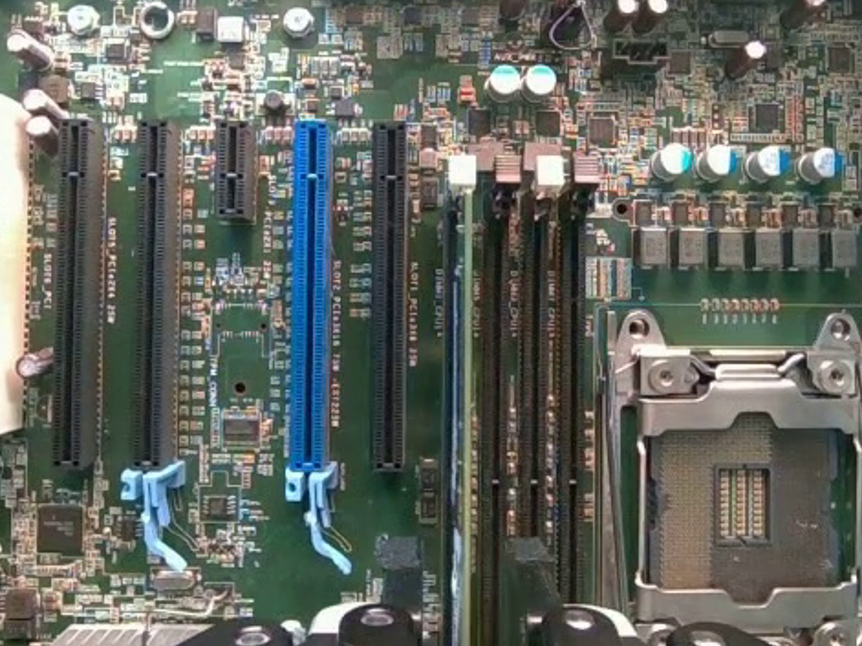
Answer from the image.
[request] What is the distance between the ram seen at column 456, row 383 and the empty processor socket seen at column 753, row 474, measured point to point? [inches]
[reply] around 3.3 in
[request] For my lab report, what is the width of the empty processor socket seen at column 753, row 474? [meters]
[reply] around 0.048 m
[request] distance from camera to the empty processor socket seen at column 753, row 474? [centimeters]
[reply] around 19.4 cm
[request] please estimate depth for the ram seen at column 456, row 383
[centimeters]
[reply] around 18.7 cm
